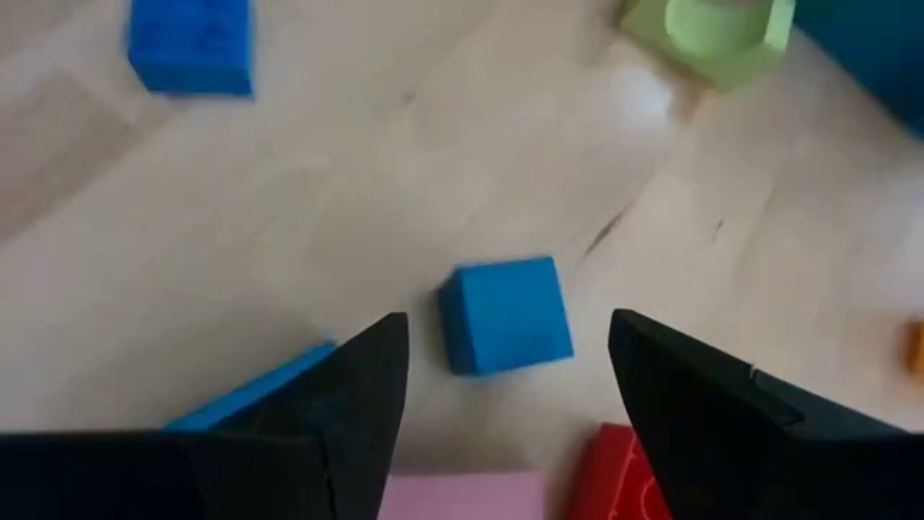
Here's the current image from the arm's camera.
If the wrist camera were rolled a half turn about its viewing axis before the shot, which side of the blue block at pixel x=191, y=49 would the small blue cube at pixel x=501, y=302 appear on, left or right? left
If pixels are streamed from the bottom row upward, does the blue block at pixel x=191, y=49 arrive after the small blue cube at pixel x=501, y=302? yes
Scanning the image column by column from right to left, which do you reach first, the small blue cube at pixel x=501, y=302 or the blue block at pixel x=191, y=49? the small blue cube
